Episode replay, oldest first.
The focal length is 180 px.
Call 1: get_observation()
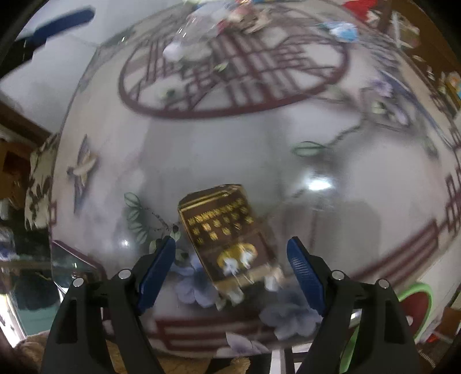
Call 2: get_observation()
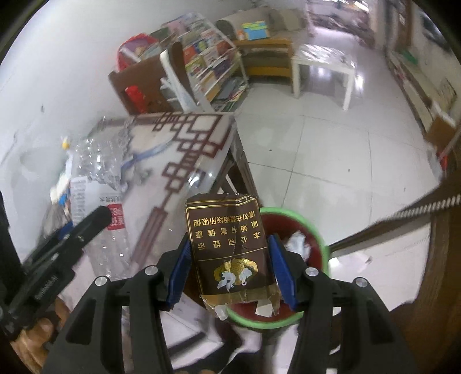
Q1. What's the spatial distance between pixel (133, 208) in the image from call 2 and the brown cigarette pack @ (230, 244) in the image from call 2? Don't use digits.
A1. Three hundred forty-three millimetres

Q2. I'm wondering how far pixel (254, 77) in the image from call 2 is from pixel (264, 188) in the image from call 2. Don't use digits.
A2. One thousand four hundred ninety-nine millimetres

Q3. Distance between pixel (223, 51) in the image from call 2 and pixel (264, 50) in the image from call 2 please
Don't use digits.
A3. Four hundred eighty-seven millimetres

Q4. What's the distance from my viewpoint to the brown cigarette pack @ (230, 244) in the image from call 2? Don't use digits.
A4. One hundred eleven millimetres

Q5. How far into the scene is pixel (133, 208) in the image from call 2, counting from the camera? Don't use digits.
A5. Three hundred sixty-seven millimetres

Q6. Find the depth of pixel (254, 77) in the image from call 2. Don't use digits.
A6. One thousand seven hundred seventy millimetres

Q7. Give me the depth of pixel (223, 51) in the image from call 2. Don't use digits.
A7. One thousand one hundred eighty-seven millimetres

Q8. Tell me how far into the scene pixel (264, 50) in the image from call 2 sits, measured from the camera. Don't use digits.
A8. One thousand three hundred twenty-seven millimetres

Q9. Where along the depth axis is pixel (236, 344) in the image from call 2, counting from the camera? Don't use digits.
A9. Six hundred seventy-nine millimetres

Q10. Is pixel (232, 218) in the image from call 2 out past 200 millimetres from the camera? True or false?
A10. False

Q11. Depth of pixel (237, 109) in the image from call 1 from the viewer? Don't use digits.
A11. One hundred seventy millimetres

